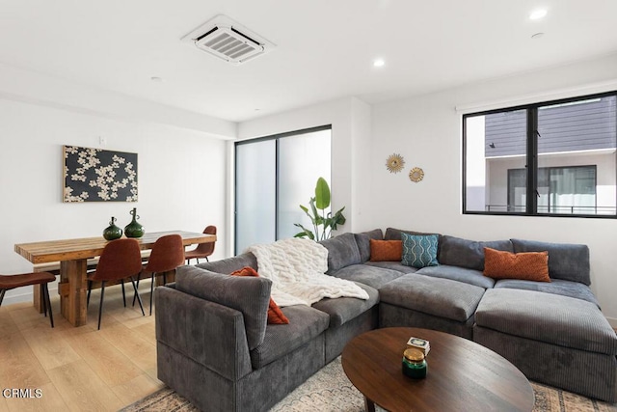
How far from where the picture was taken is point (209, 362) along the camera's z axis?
5.66 feet

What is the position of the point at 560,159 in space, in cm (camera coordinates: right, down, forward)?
(271, -50, 332)

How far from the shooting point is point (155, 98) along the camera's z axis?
4270mm

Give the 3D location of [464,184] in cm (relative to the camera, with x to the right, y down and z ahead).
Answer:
(195, -27, 387)

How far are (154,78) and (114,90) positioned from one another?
793 mm

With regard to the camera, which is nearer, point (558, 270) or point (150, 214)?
point (558, 270)

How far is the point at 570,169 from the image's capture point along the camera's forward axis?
3.28m

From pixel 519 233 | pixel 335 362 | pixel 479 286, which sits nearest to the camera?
pixel 335 362

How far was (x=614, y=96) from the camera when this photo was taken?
3.04 metres

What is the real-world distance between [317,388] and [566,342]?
1643mm

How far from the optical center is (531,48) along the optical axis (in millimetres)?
2820

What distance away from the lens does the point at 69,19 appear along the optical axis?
7.75 ft

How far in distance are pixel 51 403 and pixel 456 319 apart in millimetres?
2802

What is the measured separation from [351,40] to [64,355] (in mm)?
3498

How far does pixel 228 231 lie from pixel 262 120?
7.15 ft

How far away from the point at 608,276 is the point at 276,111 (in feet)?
14.8

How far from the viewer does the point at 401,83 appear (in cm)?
368

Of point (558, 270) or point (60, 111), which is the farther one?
point (60, 111)

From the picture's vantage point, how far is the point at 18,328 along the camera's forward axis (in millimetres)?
2932

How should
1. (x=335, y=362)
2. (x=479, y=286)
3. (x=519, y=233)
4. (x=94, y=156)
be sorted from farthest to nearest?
1. (x=94, y=156)
2. (x=519, y=233)
3. (x=479, y=286)
4. (x=335, y=362)

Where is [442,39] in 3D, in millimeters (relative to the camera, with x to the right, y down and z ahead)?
(1142, -1426, 2643)

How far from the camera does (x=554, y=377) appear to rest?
2.06m

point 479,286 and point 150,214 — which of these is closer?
point 479,286
